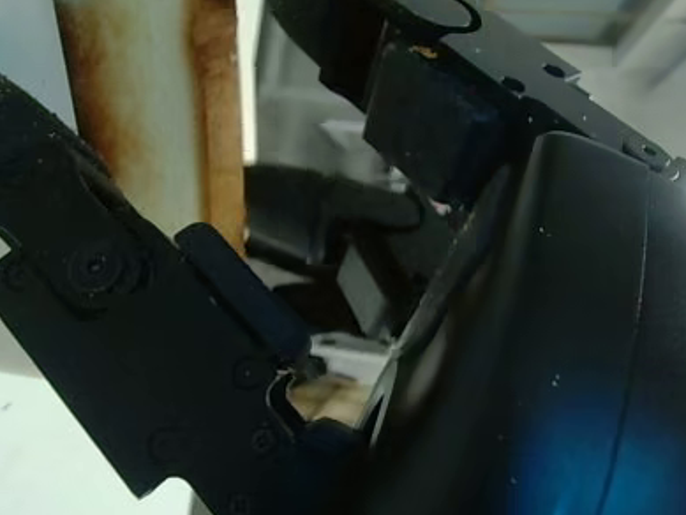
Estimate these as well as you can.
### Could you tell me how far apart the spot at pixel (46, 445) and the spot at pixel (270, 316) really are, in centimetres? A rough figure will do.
~34 centimetres.

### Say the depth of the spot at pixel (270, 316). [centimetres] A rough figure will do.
~8 centimetres.

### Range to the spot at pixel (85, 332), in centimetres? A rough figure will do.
~7 centimetres.

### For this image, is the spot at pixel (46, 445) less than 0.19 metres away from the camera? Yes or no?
No.

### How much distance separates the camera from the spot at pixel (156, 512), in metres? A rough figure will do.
~0.50 metres.

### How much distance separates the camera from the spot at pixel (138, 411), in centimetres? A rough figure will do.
~7 centimetres.

